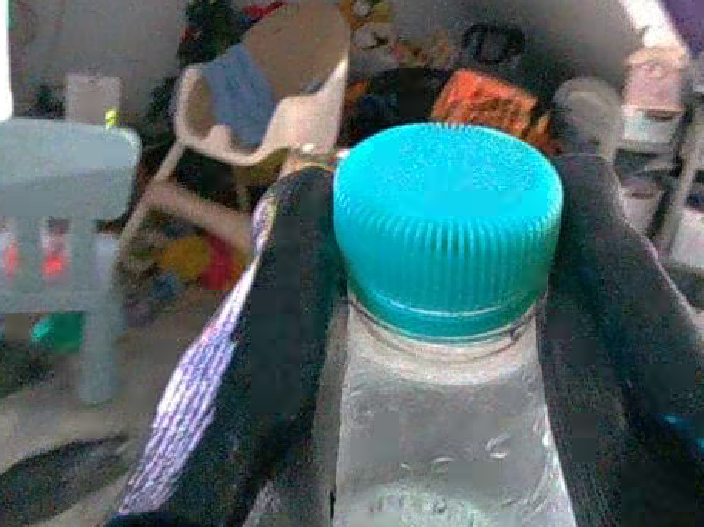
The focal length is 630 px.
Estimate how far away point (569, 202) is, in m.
0.08
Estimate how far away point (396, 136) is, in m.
0.09
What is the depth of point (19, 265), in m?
1.12
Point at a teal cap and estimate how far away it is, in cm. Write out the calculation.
Location: (445, 225)
Opposite edges: (335, 232), (558, 232)
Apparent size = 558 − 335 = 223 px
Physical size ≈ 2.8 cm
Depth = focal length × physical size / apparent size = 630 × 2.8 / 223 = 7.9 cm
